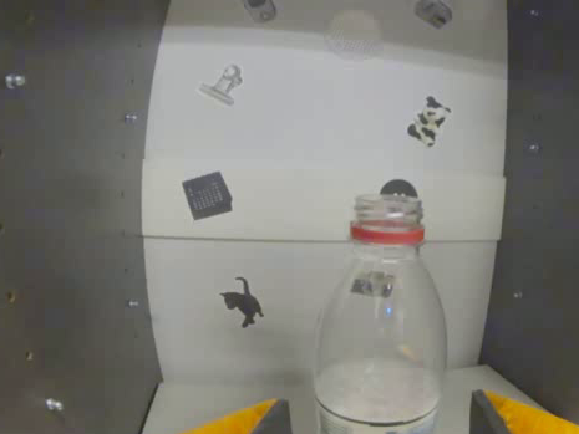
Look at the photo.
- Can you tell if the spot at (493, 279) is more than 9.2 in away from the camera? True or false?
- True.
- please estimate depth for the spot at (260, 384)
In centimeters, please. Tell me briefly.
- Looking through the camera, the spot at (260, 384) is about 39 cm away.
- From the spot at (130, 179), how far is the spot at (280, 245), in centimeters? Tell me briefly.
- The spot at (280, 245) lies at a distance from the spot at (130, 179) of about 16 cm.
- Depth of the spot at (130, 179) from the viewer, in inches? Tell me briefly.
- The spot at (130, 179) is at a depth of 13 in.
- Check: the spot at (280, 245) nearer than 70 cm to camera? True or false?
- True.
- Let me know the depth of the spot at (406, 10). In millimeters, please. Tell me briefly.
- From the lens, the spot at (406, 10) is about 367 mm away.
